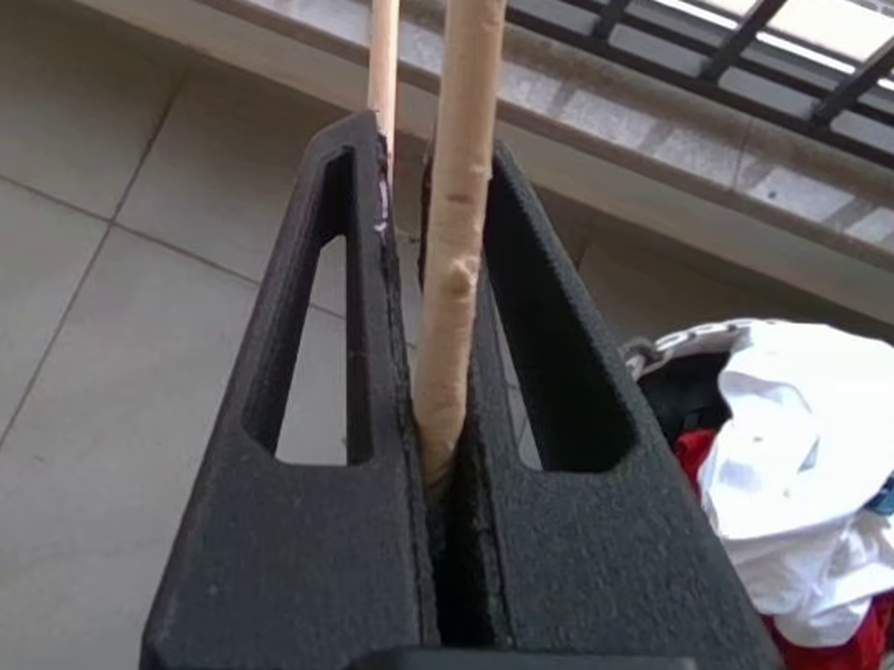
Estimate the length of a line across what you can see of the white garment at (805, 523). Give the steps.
Real size ≈ 29.5 cm
Edge pixels: (805, 325), (805, 644)
Size in pixels = 644 - 325 = 319 px
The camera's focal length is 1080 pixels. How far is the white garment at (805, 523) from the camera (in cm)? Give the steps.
Depth = focal length · real size / size in pixels = 1080 · 29.5 / 319 = 99.9 cm
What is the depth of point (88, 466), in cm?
133.7
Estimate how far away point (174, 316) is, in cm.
139.1
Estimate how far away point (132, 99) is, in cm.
147.2
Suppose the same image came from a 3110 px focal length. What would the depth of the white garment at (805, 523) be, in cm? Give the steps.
Depth = focal length · real size / size in pixels = 3110 · 29.5 / 319 = 287.6 cm
